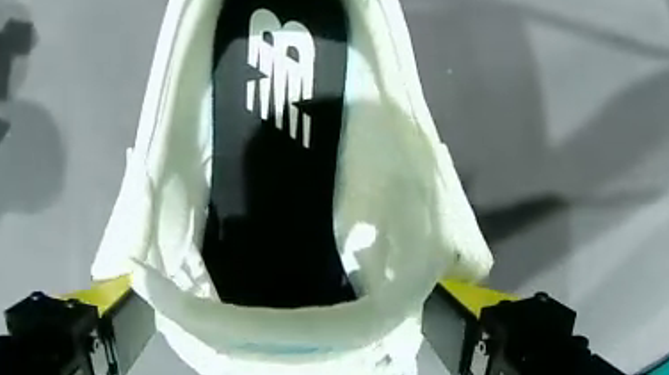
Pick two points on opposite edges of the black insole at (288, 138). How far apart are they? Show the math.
True span ≈ 5.6 cm
Opposite edges: (214, 140), (339, 137)
Span in pixels = sqrt((339 - 214)^2 + (140 - 137)^2) = 125 px
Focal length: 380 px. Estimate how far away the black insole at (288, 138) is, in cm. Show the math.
Depth = focal length * true span / span in pixels = 380 * 5.6 / 125 = 17.0 cm
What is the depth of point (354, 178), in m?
0.16
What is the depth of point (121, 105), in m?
0.20
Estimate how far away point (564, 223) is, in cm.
21.6
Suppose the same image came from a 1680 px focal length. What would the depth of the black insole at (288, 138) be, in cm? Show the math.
Depth = focal length * true span / span in pixels = 1680 * 5.6 / 125 = 75.3 cm
